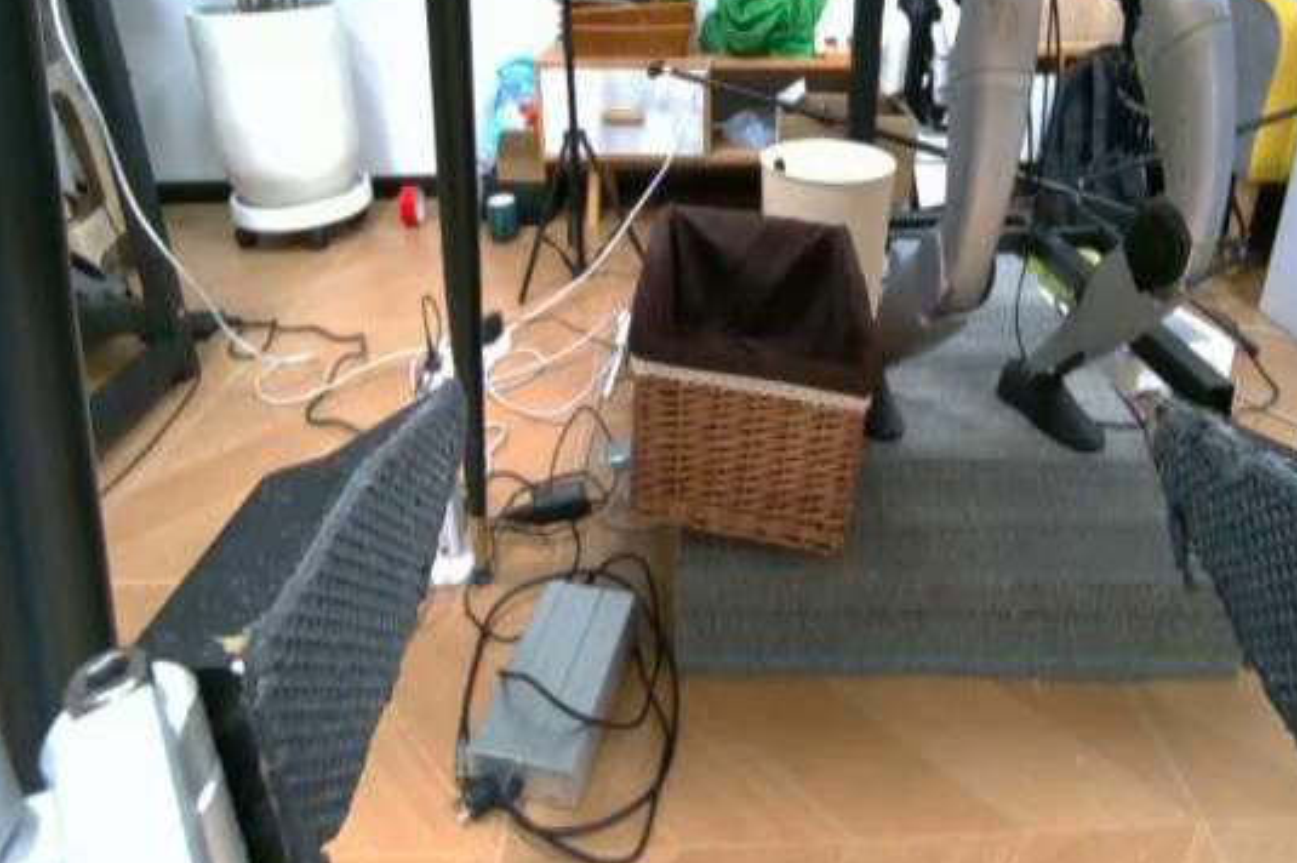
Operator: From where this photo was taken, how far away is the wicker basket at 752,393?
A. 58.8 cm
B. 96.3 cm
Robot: B
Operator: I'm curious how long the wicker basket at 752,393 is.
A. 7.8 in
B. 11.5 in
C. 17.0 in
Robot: B
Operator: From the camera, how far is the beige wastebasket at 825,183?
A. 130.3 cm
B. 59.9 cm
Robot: A
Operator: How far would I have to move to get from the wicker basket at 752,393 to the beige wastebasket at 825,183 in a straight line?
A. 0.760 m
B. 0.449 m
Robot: B
